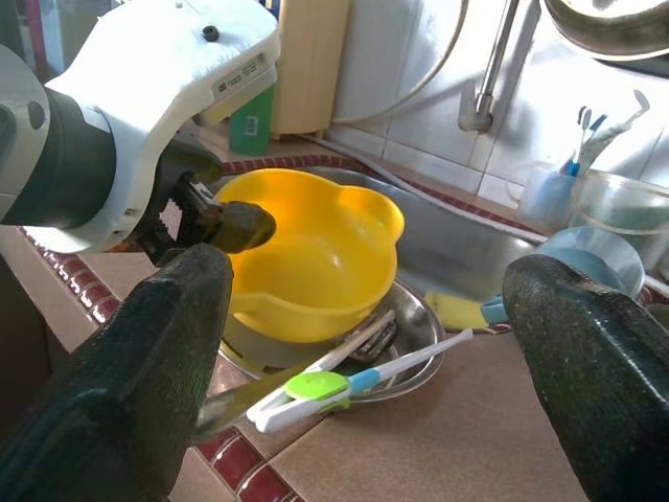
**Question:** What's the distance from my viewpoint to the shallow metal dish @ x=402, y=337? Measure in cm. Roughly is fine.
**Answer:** I'd say 27 centimetres.

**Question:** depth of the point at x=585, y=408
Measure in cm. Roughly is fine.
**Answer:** Roughly 7 centimetres from the viewpoint.

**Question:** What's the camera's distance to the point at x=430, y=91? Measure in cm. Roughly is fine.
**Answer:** Maybe 68 centimetres.

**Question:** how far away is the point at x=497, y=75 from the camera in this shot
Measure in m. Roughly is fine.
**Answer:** The depth is 0.59 metres.

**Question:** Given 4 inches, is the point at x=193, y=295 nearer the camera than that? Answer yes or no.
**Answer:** Yes

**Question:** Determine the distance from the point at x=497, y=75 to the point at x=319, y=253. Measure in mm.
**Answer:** About 459 millimetres.

